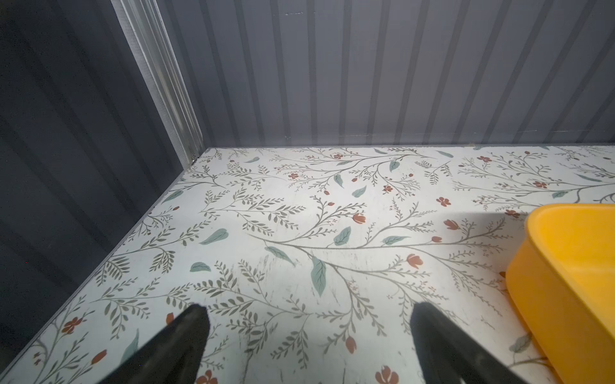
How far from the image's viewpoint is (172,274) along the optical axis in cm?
22.0

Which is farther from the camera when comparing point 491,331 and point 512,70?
point 512,70

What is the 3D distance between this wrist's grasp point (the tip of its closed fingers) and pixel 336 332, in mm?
98

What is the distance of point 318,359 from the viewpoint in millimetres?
160

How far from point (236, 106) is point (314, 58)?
0.172 m

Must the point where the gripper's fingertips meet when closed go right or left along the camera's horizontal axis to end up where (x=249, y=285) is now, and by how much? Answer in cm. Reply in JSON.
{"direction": "left", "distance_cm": 5.5}

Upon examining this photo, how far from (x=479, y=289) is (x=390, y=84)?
0.321 m

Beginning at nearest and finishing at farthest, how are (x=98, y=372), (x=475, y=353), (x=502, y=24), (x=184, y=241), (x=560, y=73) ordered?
(x=475, y=353) < (x=98, y=372) < (x=184, y=241) < (x=502, y=24) < (x=560, y=73)

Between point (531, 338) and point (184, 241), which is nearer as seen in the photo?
point (531, 338)

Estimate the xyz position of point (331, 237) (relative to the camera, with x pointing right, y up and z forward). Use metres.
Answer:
(0.027, -0.049, 0.246)

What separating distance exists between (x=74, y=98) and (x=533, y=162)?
64.6 cm

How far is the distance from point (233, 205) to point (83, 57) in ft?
0.832

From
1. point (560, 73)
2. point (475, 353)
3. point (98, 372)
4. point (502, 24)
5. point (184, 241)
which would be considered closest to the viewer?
point (475, 353)

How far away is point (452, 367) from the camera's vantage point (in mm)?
71

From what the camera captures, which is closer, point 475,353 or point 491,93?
point 475,353

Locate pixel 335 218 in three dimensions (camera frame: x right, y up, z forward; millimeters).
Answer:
(35, -31, 267)

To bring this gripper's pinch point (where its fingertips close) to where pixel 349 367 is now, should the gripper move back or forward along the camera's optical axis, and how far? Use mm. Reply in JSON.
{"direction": "forward", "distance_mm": 61}

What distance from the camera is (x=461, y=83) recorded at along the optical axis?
37.2 cm

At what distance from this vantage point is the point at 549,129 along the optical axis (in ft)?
1.324

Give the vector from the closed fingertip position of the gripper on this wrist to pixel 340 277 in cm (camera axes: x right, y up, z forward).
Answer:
(3.2, -2.7, 11.3)

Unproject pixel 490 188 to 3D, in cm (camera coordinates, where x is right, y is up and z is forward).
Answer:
(25.3, 0.5, 29.7)

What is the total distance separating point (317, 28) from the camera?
1.123 ft

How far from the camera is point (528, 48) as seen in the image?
33.6cm

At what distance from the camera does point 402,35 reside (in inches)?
13.38

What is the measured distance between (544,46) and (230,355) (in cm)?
56.4

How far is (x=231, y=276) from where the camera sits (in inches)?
8.44

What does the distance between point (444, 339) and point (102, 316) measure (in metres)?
0.262
